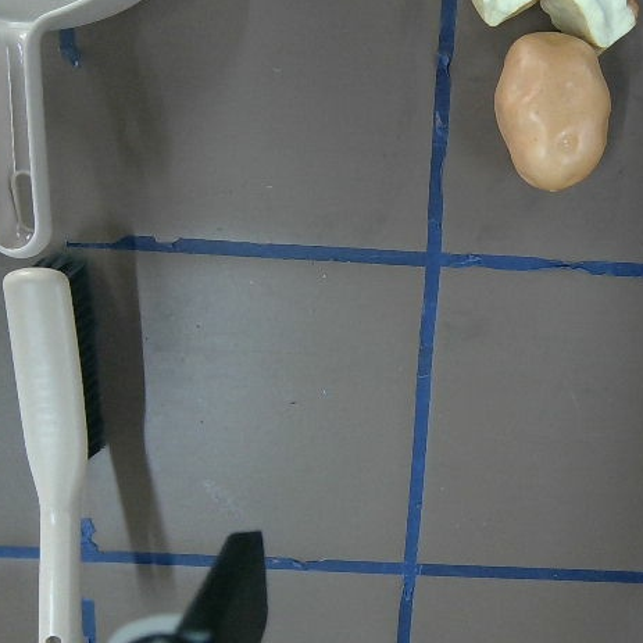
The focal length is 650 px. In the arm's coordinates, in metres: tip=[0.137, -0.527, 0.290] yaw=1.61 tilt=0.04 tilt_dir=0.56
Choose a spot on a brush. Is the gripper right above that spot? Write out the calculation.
Brush: at (46, 295)
Where the gripper would land: (417, 330)
Error right in the picture: about -0.227 m
Error up in the picture: about 0.038 m
Picture right, in the arm's axes = (cos(yaw), sin(yaw)) = (cos(1.61), sin(1.61)) = (-0.039, 0.999)
Picture up, in the arm's axes = (-sin(yaw), cos(yaw)) = (-0.999, -0.039)
Move = error right * picture right + error up * picture up = -0.227 * (-0.039, 0.999) + 0.038 * (-0.999, -0.039) = (-0.029, -0.228) m
New position = tip + move = (0.137, -0.527) + (-0.029, -0.228) = (0.108, -0.755) m
Distance to move = sqrt((-0.029)^2 + (-0.228)^2) = 0.230 m
Lined up (within 0.02 m)? 0.230 >= 0.02, so no
